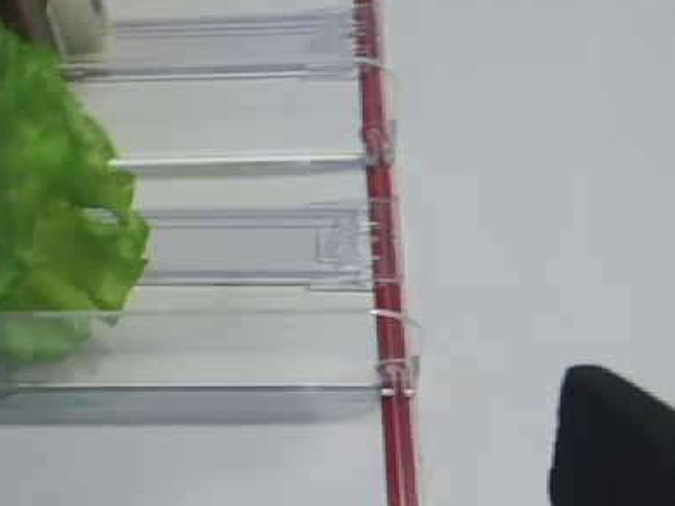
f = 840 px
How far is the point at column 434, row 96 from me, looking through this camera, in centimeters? 38.6
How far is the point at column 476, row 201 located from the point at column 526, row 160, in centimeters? 3.2
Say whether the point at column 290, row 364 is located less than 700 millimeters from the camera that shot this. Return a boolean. True
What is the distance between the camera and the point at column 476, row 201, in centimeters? 35.4
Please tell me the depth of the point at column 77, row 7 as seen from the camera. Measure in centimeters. 35.8
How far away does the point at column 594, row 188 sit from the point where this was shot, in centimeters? 35.9
